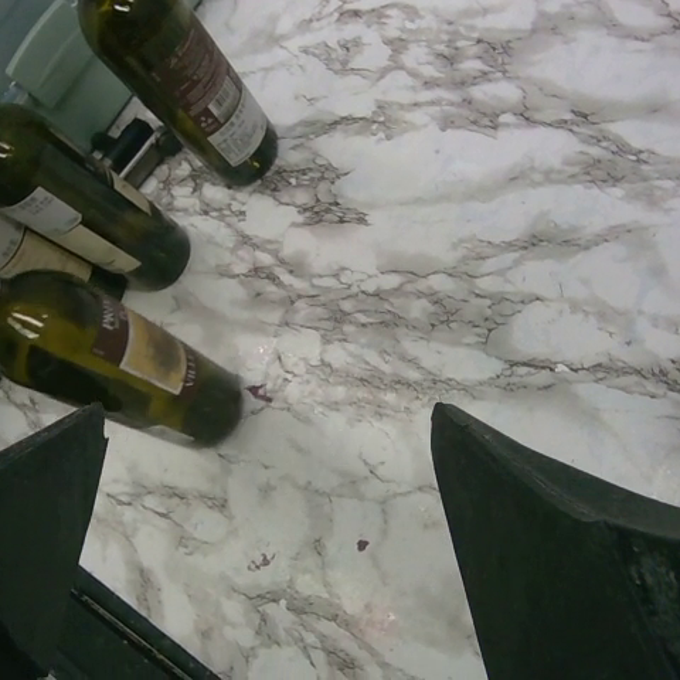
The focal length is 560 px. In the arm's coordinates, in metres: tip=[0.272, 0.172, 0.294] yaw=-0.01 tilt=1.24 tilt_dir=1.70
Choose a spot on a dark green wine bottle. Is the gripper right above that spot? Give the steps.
Dark green wine bottle: pixel (152, 43)
Going straight down, the gripper lands at: (439, 490)
Gap right in the picture ~ -0.131 m
Gap up in the picture ~ 0.289 m
Picture right, in the arm's axes = (cos(yaw), sin(yaw)) = (cos(-0.01), sin(-0.01)) = (1.000, -0.010)
Picture up, in the arm's axes = (-sin(yaw), cos(yaw)) = (0.010, 1.000)
Move = gap right * picture right + gap up * picture up = -0.131 * (1.000, -0.010) + 0.289 * (0.010, 1.000) = (-0.128, 0.290) m
Goal = tip + move = (0.272, 0.172) + (-0.128, 0.290) = (0.144, 0.462) m
Length of the move = sqrt((-0.128)**2 + 0.290**2) = 0.317 m
Lined up (within 0.02 m)? 0.317 >= 0.02, so no
